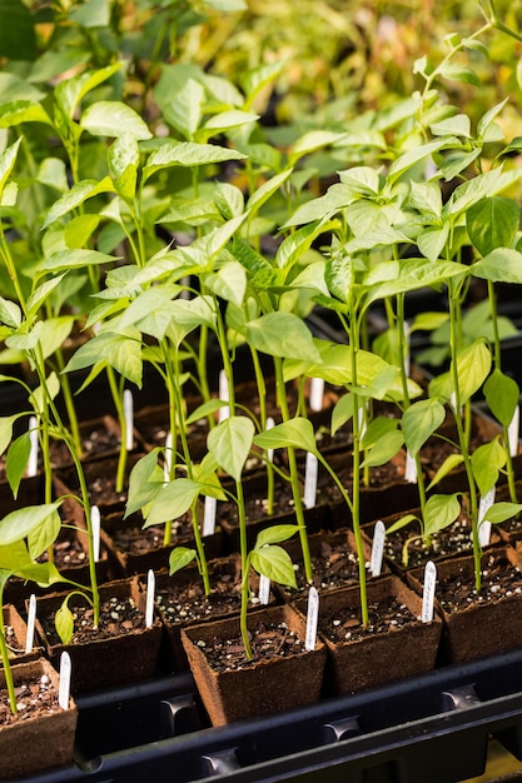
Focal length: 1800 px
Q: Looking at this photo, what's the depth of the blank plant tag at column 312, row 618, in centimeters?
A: 119.7
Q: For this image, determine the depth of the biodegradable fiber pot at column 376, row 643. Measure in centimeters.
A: 120.9
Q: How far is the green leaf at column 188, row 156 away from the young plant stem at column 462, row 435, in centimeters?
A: 26.8
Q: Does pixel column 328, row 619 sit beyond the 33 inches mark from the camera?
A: yes
